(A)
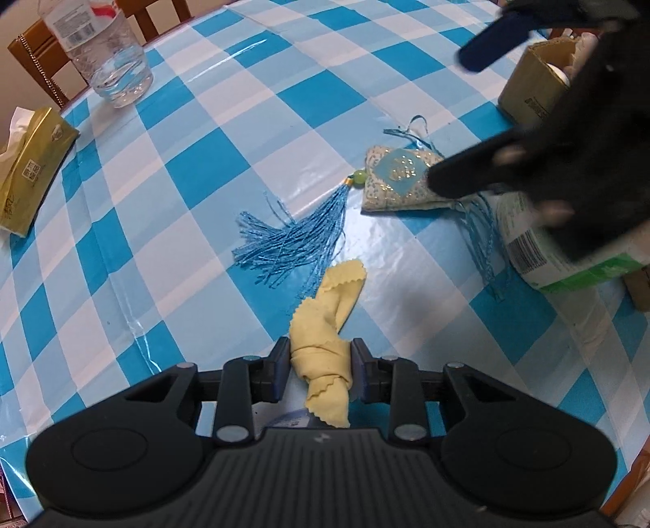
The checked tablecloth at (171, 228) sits 20cm from the camera.
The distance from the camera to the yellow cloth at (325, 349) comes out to 15cm.
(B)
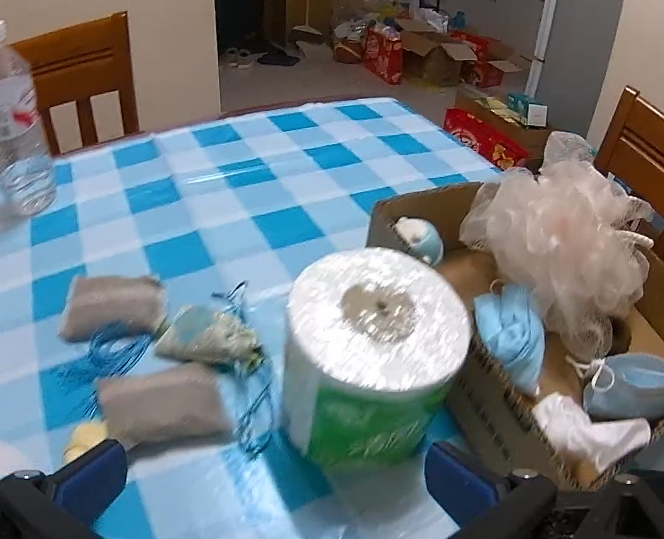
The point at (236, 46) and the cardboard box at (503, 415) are 381cm apart.
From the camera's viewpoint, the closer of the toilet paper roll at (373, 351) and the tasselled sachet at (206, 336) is the toilet paper roll.
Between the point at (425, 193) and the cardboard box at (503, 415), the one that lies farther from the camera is the point at (425, 193).
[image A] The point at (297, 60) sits 24cm from the camera.
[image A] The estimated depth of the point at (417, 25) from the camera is 26cm.
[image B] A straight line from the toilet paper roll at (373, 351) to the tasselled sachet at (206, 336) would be 14cm long.
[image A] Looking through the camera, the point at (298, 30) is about 26cm away.
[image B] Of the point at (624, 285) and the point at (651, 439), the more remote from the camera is the point at (624, 285).
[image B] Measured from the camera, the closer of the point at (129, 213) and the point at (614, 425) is the point at (614, 425).
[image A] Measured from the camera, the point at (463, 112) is 22cm away.
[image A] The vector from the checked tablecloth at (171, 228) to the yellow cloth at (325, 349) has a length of 14cm.
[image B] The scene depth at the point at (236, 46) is 345cm.
